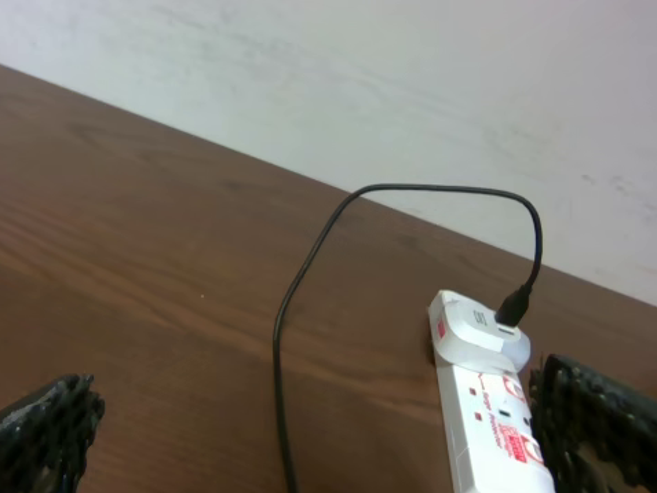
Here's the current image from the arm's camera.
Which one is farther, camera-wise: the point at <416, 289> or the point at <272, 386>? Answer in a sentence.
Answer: The point at <416, 289> is deeper.
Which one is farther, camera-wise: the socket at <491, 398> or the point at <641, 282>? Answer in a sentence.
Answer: The point at <641, 282> is deeper.
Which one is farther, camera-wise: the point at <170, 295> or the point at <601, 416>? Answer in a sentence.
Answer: The point at <170, 295> is deeper.
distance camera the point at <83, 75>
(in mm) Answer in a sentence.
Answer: It's about 588 millimeters away.
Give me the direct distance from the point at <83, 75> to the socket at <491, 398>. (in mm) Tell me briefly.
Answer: Roughly 625 millimeters in a straight line.
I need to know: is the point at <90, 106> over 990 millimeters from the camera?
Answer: No.
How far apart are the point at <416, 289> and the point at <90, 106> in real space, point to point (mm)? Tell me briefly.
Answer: approx 474 millimeters
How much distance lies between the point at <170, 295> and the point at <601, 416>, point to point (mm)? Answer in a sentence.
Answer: I get 308 millimeters.
